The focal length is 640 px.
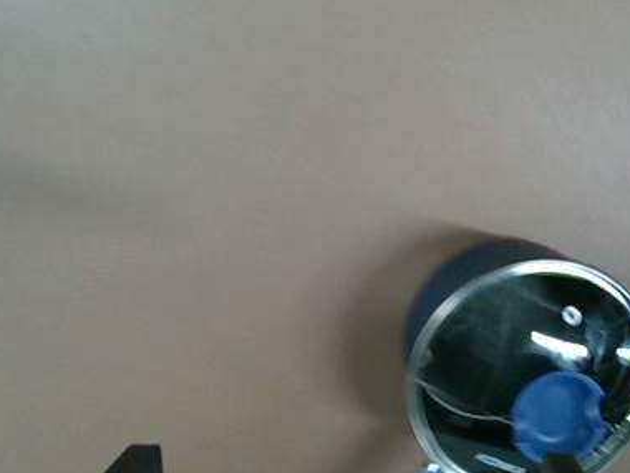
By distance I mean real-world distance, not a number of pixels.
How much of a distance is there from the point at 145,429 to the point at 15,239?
0.169 m

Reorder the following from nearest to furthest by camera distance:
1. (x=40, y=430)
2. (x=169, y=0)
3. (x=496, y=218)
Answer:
1. (x=169, y=0)
2. (x=496, y=218)
3. (x=40, y=430)

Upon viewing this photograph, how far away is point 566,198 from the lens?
0.472 meters

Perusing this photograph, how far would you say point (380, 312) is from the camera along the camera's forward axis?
19.36 inches

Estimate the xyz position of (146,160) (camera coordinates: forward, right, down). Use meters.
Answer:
(0.469, -0.117, -0.053)

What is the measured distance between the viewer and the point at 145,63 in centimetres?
45.5

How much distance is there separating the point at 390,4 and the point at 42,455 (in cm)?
42.6

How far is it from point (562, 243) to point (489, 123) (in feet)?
0.361

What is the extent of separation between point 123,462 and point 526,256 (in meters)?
0.325

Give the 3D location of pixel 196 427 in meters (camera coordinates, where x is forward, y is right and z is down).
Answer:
(0.511, -0.091, 0.148)

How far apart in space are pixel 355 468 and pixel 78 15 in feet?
1.283

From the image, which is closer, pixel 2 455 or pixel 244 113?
pixel 244 113

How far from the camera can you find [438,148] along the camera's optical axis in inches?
18.33

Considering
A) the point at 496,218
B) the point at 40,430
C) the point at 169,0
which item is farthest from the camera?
the point at 40,430

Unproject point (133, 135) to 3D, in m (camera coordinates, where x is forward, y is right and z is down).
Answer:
(0.465, -0.125, -0.070)

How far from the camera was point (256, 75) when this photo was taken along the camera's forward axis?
0.456 m

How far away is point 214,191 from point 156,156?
0.046 m

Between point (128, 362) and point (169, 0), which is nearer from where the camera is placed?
point (169, 0)

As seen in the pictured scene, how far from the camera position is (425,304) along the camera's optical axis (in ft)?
1.446

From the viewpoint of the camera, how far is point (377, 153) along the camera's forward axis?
0.466 metres

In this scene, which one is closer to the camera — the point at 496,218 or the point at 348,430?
the point at 496,218

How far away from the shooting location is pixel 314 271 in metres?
0.485

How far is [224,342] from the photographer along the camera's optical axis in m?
0.496
